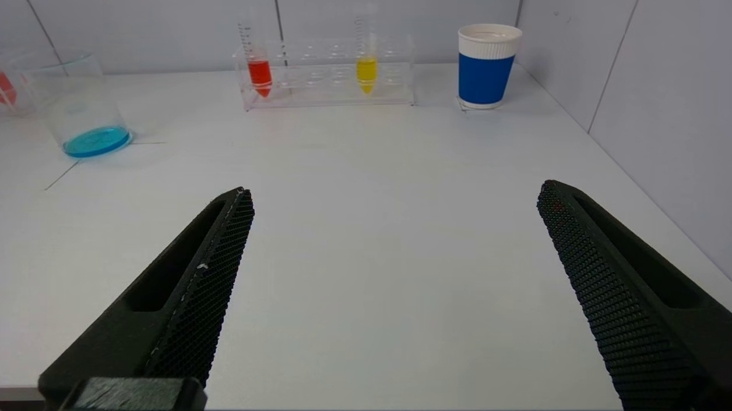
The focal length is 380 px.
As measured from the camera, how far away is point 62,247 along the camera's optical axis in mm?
322

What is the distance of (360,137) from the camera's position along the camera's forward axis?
0.455m

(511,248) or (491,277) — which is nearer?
(491,277)

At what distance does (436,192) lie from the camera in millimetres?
364

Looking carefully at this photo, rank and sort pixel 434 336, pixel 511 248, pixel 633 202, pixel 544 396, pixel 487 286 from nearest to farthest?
pixel 544 396
pixel 434 336
pixel 487 286
pixel 511 248
pixel 633 202

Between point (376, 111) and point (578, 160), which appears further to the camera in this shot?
point (376, 111)

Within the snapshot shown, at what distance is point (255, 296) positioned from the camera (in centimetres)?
27.3

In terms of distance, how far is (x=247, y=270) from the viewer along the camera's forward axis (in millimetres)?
293

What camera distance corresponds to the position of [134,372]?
0.208 feet

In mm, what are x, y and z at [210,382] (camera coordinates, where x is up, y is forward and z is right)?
(-105, 222, -92)

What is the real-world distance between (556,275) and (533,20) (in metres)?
0.470

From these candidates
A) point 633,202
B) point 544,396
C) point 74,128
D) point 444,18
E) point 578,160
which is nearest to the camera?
point 544,396

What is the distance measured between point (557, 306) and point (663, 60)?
24.2 centimetres

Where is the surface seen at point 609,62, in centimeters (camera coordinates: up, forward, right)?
(15.1, 40.0, 25.8)

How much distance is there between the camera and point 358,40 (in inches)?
25.73

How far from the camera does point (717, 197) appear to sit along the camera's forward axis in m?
0.278

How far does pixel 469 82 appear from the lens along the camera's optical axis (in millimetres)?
488

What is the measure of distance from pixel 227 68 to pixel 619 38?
1.934 feet

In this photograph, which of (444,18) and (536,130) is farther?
(444,18)

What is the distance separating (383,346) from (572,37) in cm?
45.4

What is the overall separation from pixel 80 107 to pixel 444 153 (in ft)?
1.326

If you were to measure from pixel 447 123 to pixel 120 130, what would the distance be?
0.402 m

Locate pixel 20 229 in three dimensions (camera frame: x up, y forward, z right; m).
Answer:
(-0.022, 0.344, -0.316)
